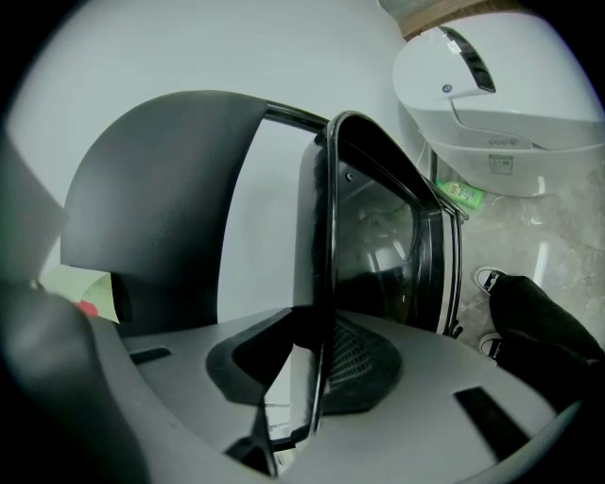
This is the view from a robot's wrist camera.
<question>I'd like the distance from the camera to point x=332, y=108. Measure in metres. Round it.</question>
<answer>0.29 metres</answer>
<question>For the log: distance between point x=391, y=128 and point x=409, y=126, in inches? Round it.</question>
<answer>6 inches</answer>
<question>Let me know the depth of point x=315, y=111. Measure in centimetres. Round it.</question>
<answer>28 centimetres</answer>
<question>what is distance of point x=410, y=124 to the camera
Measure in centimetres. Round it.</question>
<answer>40 centimetres</answer>
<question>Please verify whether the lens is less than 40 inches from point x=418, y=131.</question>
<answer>yep</answer>
